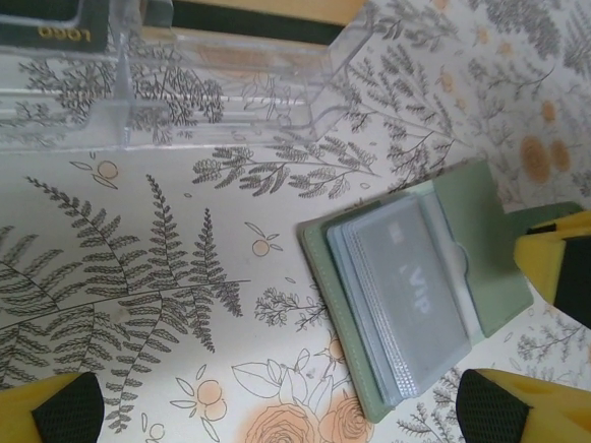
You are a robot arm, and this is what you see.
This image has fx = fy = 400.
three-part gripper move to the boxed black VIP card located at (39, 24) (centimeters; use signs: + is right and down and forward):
(-8, -8, 7)
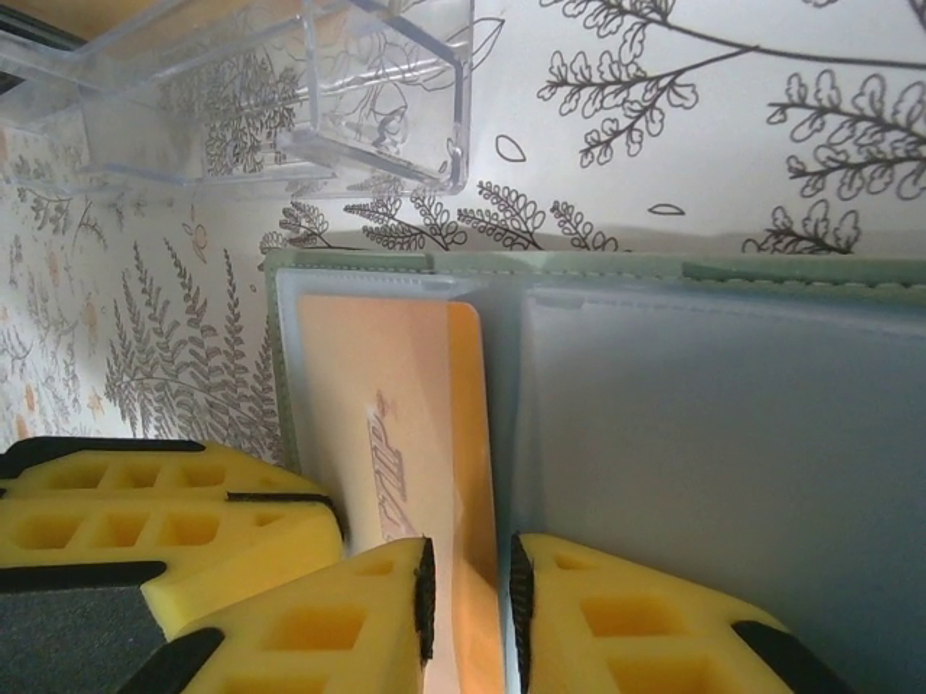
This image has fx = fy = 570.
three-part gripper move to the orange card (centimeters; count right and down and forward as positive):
(-1, -1, 2)
